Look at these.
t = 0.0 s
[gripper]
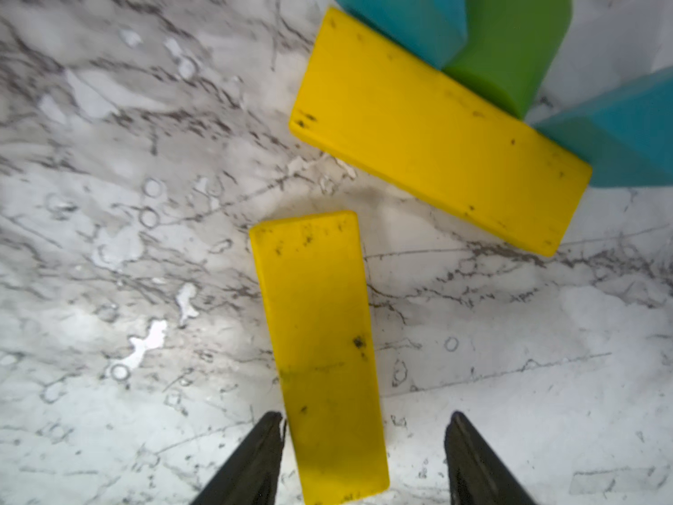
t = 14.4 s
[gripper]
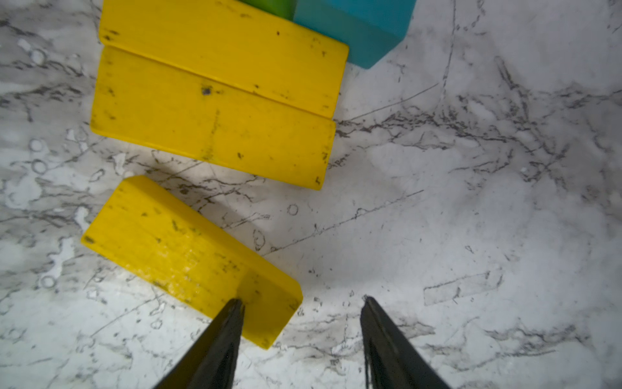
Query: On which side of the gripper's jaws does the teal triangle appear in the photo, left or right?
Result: Right
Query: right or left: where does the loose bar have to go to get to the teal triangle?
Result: Right
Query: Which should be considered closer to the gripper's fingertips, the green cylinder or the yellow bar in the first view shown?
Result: The yellow bar
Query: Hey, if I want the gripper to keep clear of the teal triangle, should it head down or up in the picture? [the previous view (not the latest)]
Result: Down
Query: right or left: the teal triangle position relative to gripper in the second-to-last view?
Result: Right
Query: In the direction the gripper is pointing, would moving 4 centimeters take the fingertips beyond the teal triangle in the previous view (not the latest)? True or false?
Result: True
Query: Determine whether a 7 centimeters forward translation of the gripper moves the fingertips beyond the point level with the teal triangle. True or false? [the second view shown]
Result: True
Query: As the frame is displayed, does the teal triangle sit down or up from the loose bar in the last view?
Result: Up
